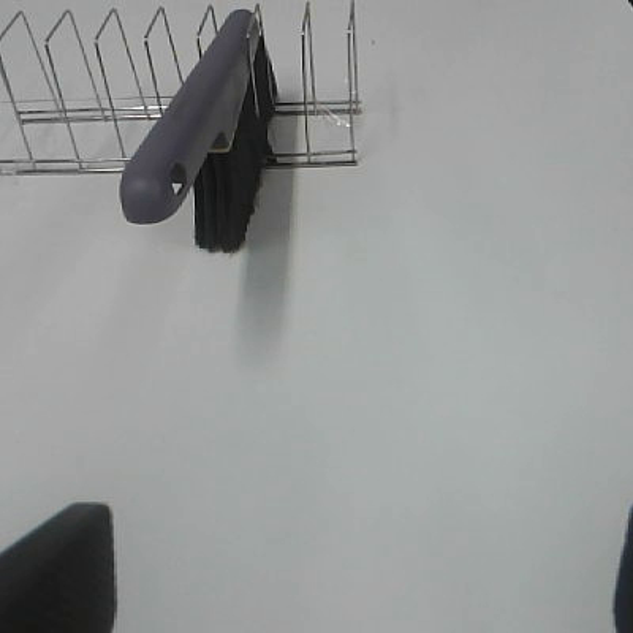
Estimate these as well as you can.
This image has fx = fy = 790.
### What's the along-axis gap between the gripper tips and the brush seen at column 201, row 127?
(A) 367 millimeters (B) 202 millimeters (C) 111 millimeters (D) 667 millimeters
A

### In the gripper's frame of reference, is the brush seen at column 201, row 127 up or down from the jaws' axis, and how much?
(A) 31 millimeters down (B) 31 millimeters up
B

### Sideways adjustment for the brush seen at column 201, row 127?
(A) 86 millimeters to the right (B) 86 millimeters to the left
B

